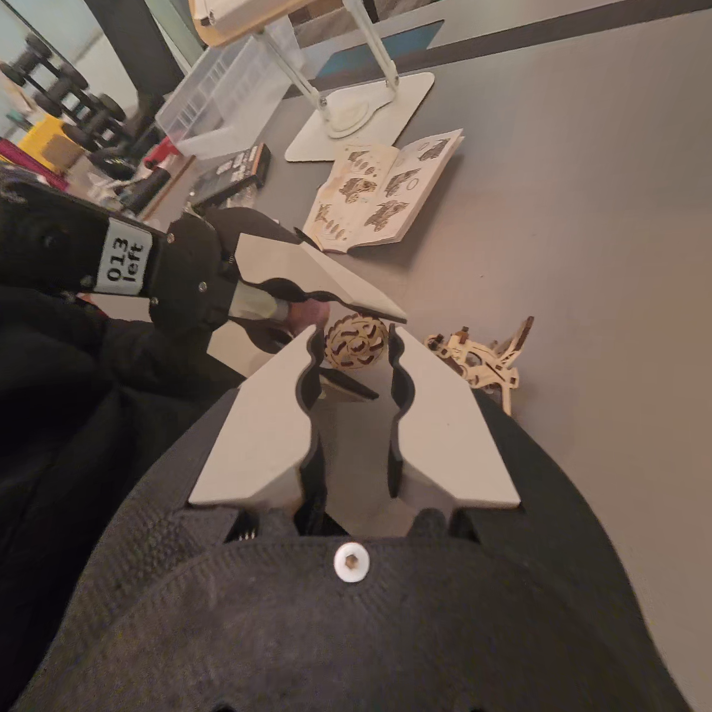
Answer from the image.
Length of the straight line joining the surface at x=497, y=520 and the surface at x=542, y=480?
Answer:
1.7 centimeters
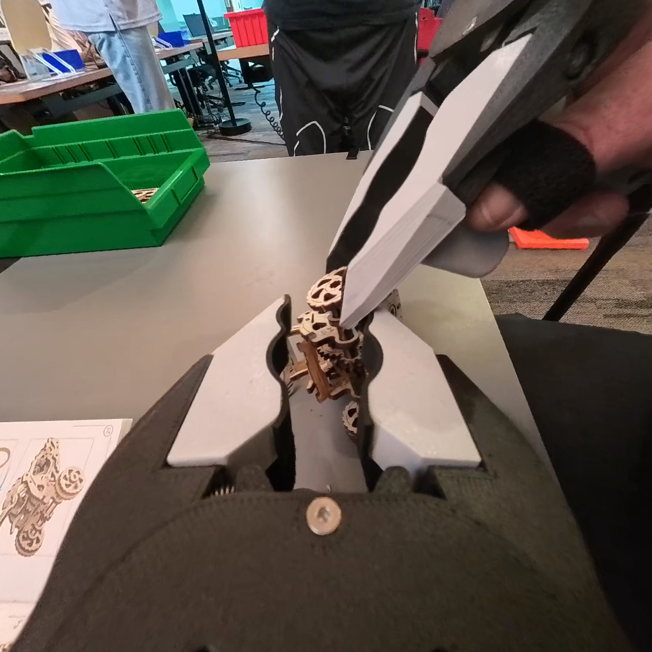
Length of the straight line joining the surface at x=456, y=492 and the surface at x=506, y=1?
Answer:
13.6 centimeters
